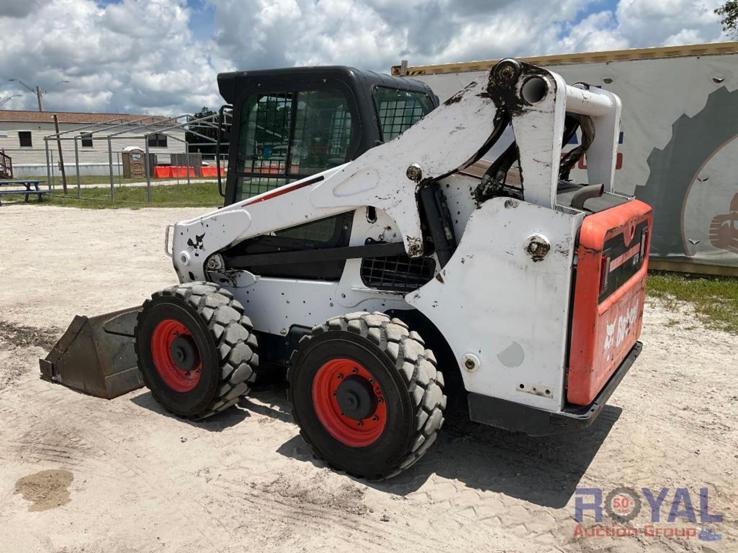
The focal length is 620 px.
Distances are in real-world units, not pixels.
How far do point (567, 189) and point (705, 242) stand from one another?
6270 mm

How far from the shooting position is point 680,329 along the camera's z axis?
21.6ft

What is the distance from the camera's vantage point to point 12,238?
12.8 meters

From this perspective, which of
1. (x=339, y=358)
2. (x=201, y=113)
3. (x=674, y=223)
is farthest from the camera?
(x=201, y=113)

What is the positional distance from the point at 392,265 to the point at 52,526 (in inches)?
91.7

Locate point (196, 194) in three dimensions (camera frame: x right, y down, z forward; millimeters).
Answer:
(-7033, -3364, 25156)

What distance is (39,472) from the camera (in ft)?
12.1

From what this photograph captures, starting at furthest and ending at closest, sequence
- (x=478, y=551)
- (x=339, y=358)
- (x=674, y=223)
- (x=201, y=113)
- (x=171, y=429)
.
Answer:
1. (x=201, y=113)
2. (x=674, y=223)
3. (x=171, y=429)
4. (x=339, y=358)
5. (x=478, y=551)

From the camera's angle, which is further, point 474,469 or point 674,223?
point 674,223

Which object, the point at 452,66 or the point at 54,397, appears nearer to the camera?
the point at 54,397

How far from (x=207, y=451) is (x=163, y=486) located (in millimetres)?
440

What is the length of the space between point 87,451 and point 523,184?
313 centimetres

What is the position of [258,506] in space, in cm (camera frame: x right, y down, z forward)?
(-60, 123, 331)

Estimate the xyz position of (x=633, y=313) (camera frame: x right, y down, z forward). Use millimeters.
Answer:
(1721, 242, 4016)

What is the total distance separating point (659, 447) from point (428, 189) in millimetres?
2293

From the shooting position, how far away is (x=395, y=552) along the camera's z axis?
2934 millimetres

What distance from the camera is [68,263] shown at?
1007cm

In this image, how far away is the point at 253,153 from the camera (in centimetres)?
446

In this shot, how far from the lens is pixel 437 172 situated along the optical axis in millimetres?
3408

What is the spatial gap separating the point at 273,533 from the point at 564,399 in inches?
63.8

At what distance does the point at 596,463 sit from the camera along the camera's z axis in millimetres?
3801

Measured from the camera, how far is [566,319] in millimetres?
3051
